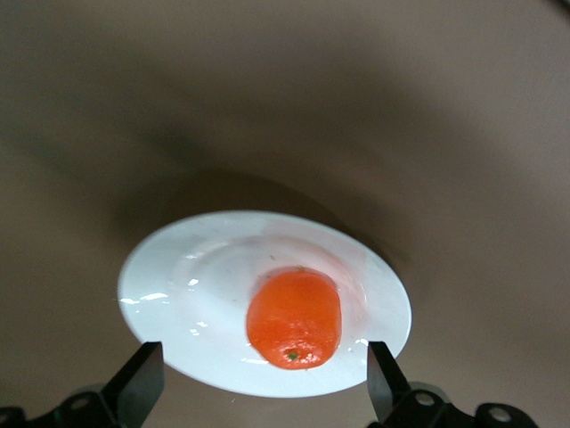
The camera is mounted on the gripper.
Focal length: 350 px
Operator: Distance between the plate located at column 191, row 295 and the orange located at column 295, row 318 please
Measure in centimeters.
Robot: roughly 10.5 cm
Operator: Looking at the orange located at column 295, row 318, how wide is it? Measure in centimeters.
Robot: That'd be about 7.0 cm.
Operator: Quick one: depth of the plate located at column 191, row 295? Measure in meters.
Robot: Roughly 0.295 m.
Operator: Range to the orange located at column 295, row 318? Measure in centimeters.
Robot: About 23.6 cm from the camera.
